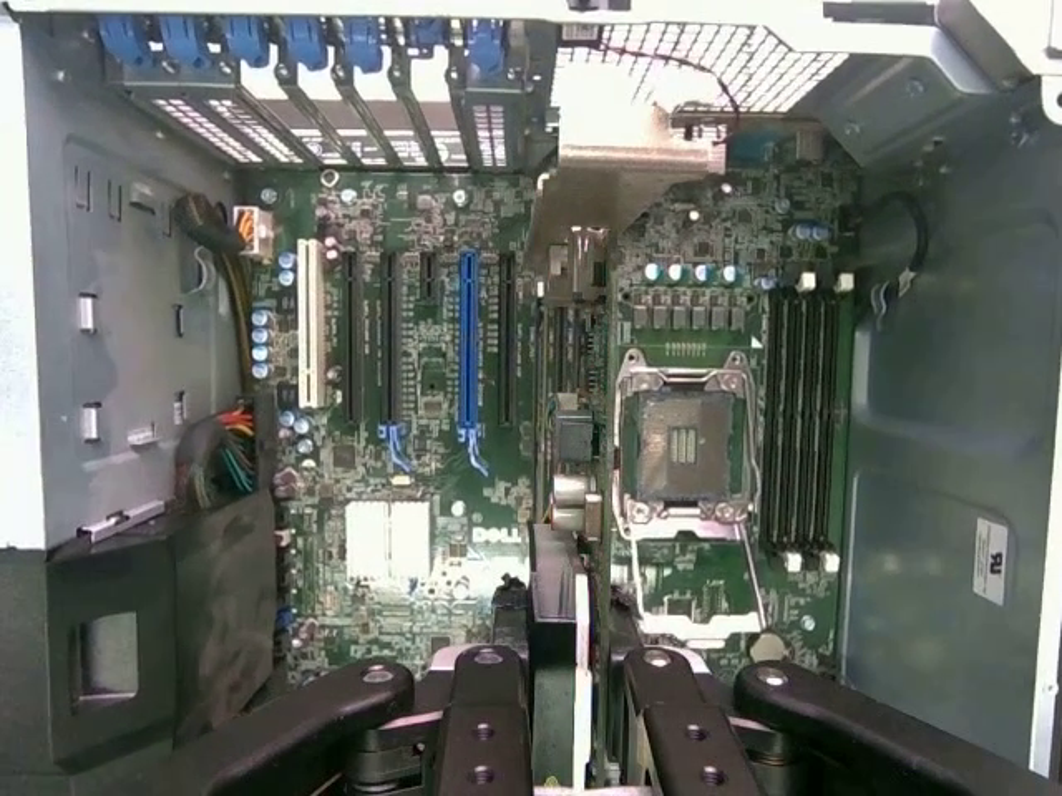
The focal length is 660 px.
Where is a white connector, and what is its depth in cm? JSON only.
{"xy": [311, 269], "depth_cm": 33.2}
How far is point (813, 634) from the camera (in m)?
0.364
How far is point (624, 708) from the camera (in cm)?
10.1
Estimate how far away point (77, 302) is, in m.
0.220
